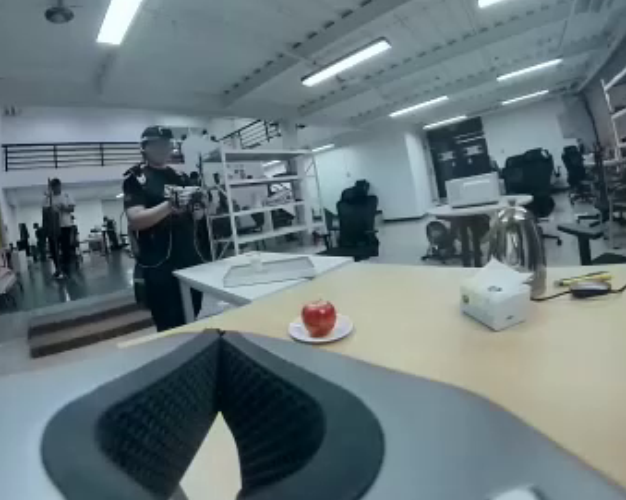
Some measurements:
**Question:** Depth to the apple at 318,318, please. I need it in metres.
**Answer:** 0.63 m

**Question:** From where this photo was taken, how far away is the surface at 287,135 (metres)?
**Answer:** 4.89 m

**Question:** I'd like the distance from the camera to the surface at 429,76. I need it in metres.
**Answer:** 4.39 m

**Question:** Which is nearer to the camera, would you say: the surface at 4,135 or the surface at 421,279?
**Answer:** The surface at 421,279

**Question:** What distance separates the apple at 318,318 from the surface at 421,279 (metres)?
**Answer:** 0.46 m

